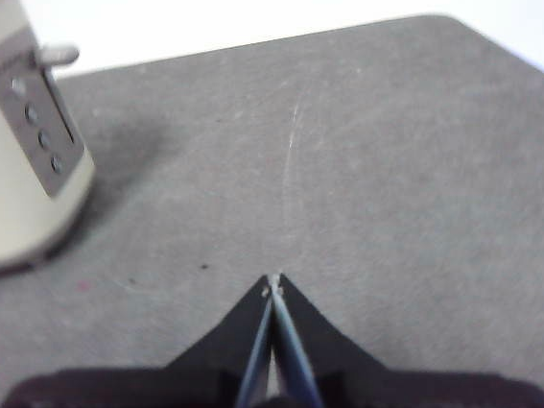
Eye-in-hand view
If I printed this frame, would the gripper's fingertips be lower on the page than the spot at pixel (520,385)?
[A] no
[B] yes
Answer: A
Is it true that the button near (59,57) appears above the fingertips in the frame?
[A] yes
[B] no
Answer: A
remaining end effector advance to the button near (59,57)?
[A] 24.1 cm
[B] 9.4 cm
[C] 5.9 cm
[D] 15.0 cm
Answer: A
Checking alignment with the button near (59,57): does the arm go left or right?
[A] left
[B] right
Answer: A
